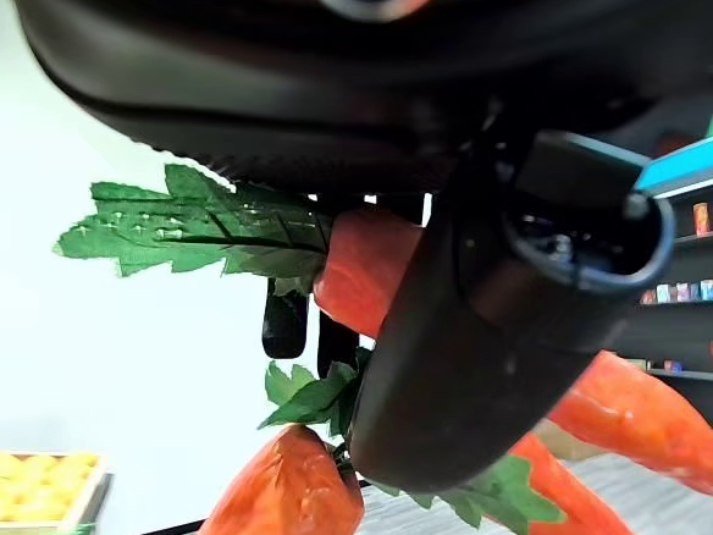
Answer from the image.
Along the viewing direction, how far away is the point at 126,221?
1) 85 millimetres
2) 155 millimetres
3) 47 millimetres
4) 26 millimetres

1)

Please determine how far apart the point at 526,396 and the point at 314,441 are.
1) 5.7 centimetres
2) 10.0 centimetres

1)

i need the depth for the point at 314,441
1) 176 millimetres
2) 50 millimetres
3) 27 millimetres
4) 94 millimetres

4)

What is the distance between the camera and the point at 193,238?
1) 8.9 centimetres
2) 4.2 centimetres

1)

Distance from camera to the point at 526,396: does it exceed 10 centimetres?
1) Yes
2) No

2)

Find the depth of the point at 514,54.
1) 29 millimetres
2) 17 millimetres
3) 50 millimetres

3)

